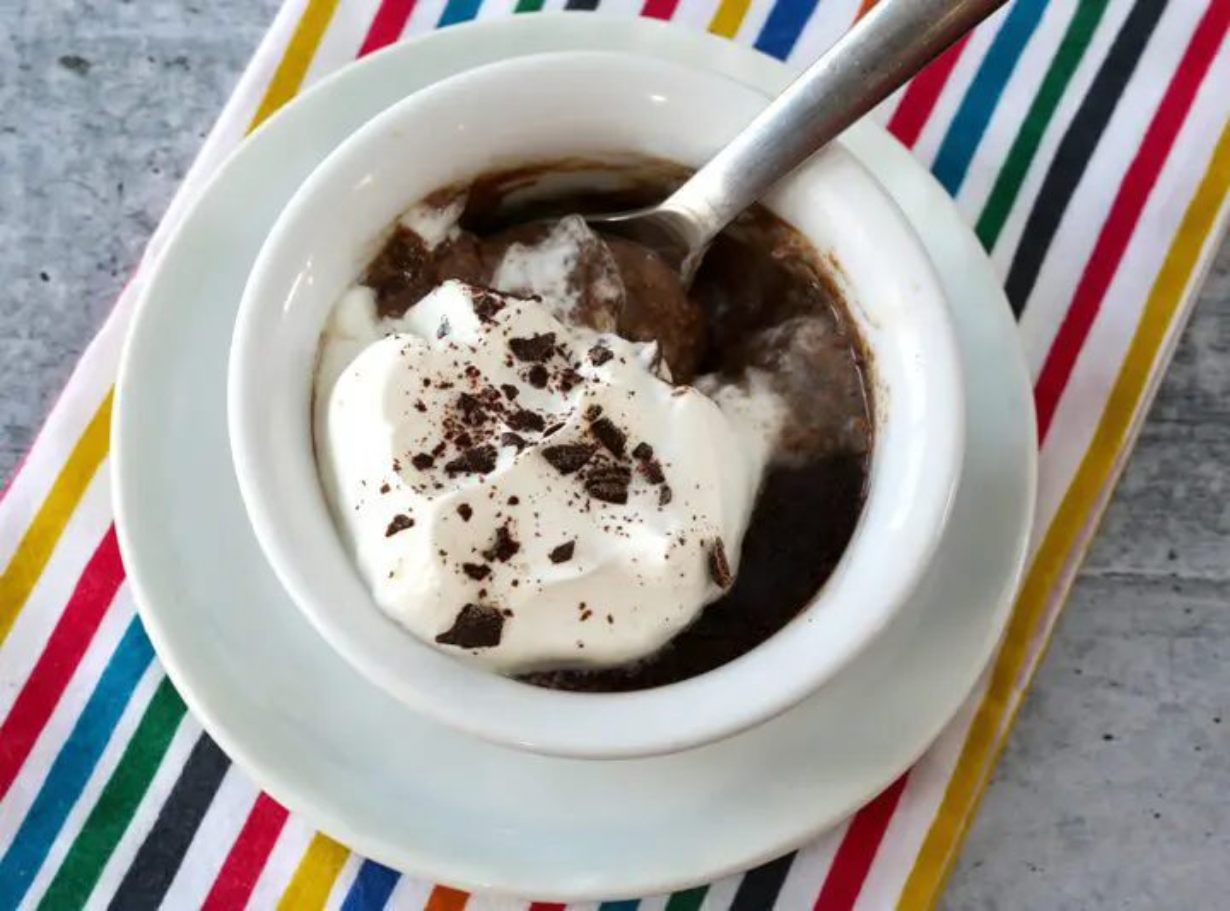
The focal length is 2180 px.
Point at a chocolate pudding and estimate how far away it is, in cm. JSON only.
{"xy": [704, 351], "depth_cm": 36.7}
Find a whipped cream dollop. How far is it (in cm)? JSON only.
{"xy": [527, 477], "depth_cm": 32.9}
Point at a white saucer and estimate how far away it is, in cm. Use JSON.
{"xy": [462, 775], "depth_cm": 35.7}
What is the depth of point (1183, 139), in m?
0.404
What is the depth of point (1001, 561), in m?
0.366
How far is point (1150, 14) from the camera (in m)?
0.408
